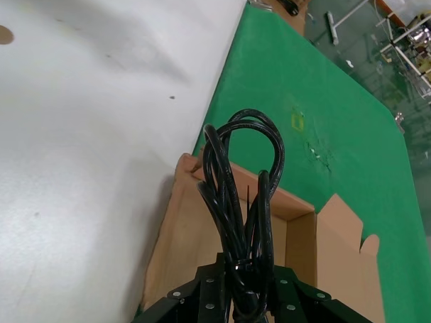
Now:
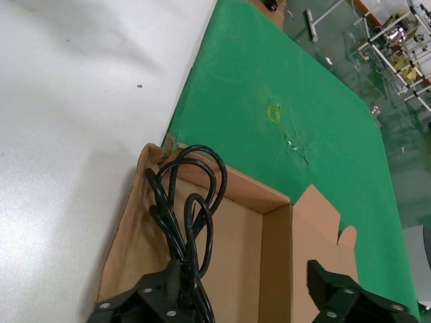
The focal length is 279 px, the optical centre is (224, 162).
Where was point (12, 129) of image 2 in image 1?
[62, 140]
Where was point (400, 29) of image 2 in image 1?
[426, 30]
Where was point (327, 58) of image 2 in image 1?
[348, 61]
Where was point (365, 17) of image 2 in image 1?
[388, 18]
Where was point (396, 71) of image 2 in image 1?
[420, 73]
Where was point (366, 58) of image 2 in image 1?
[389, 60]
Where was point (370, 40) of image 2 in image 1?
[393, 41]
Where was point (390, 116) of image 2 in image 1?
[414, 119]
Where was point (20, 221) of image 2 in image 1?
[70, 224]
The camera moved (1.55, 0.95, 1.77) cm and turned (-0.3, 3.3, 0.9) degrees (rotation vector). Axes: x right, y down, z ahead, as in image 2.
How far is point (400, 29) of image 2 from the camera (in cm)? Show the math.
Match in image 1: (426, 30)
Lens distortion: small
Without the rotation = (426, 30) rotated by (0.3, -3.3, -0.9) degrees = (401, 30)
Shift in x = 401 - 400 = 1 px, too small to triangulate
Depth ≈ 367.2 cm
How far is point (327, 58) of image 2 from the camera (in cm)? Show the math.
Match in image 1: (348, 61)
Lens distortion: small
Without the rotation = (348, 61) rotated by (0.3, -3.3, -0.9) degrees = (328, 60)
Shift in y = 60 - 58 = 2 px, too small to triangulate
Depth ≈ 301.0 cm
